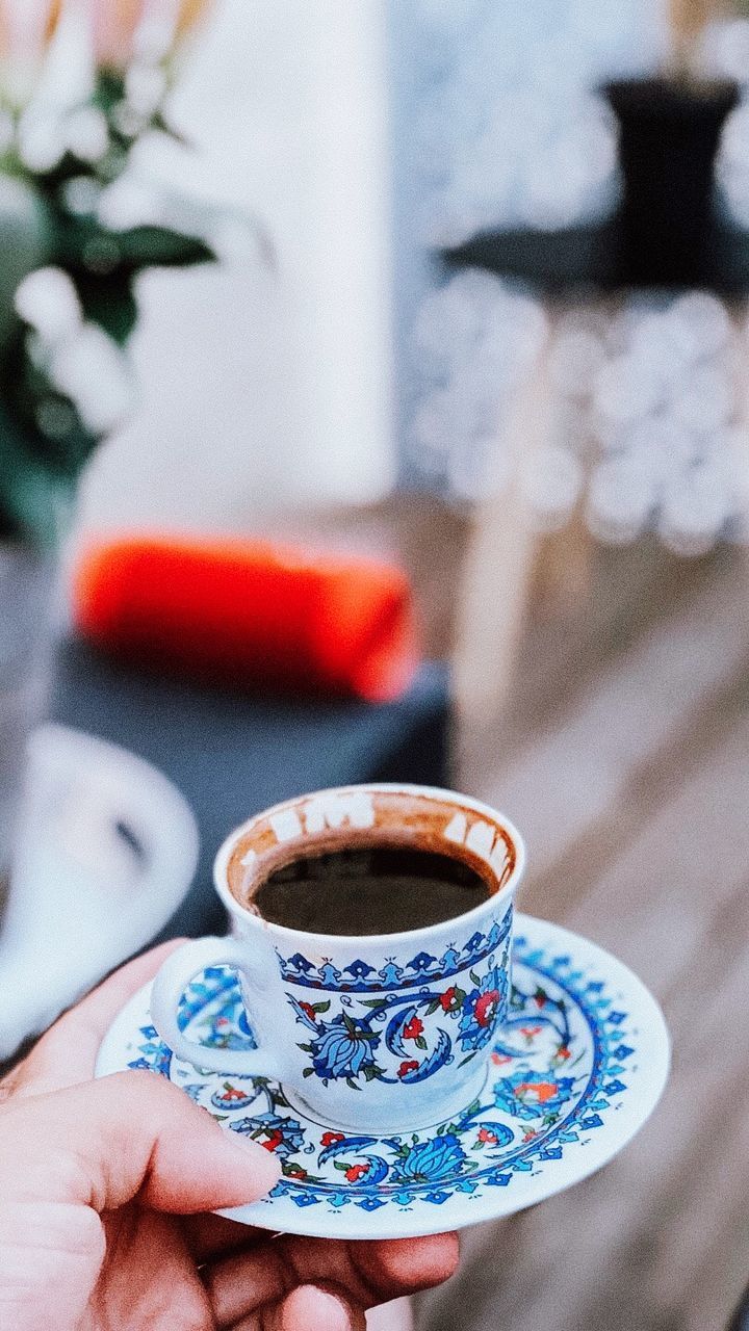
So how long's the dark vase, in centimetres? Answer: I'd guess 12.9 cm.
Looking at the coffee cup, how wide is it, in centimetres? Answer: 6.9 cm wide.
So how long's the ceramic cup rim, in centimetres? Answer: Around 6.6 cm, longest side.
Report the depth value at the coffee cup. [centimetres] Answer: About 40.9 cm.
